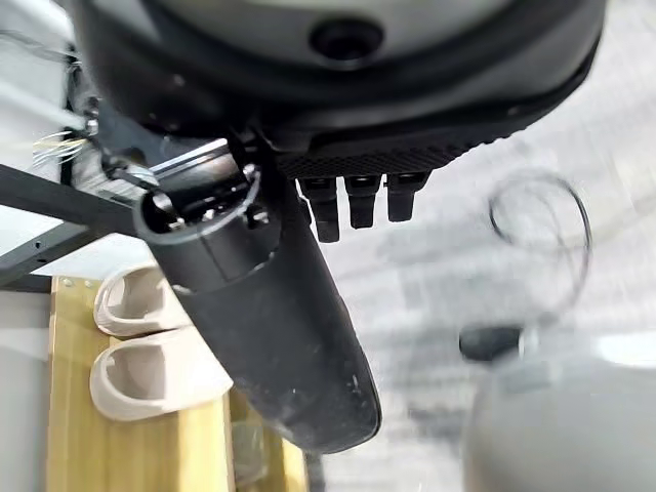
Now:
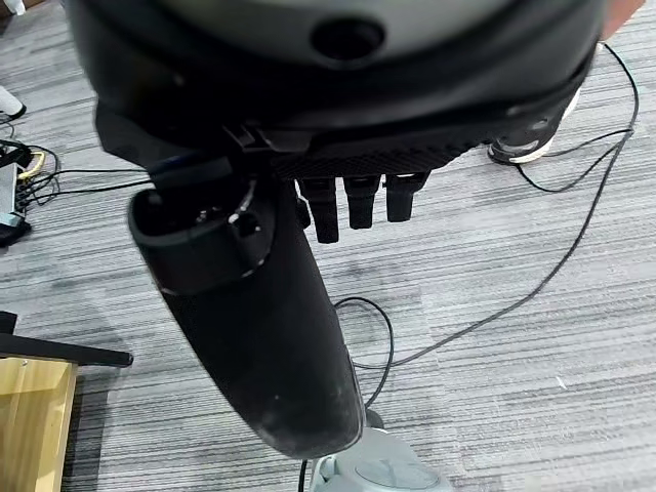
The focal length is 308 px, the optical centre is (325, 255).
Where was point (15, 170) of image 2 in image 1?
hidden
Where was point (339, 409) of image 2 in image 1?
on the gripper
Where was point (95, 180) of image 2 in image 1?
hidden
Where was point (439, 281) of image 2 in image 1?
[635, 149]
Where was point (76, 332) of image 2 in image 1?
hidden
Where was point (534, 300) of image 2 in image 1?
out of view
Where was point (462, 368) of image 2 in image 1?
out of view
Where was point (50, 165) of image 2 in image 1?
hidden
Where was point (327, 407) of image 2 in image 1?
on the gripper
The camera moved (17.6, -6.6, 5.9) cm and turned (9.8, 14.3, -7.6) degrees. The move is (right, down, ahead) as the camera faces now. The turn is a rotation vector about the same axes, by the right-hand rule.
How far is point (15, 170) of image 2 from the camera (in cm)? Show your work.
In image 1: hidden, so can't triangulate
Depth by eye ≈ 84.6 cm
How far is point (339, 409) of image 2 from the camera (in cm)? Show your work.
In image 1: it moves with the camera, so can't triangulate
Depth by eye ≈ 9.5 cm
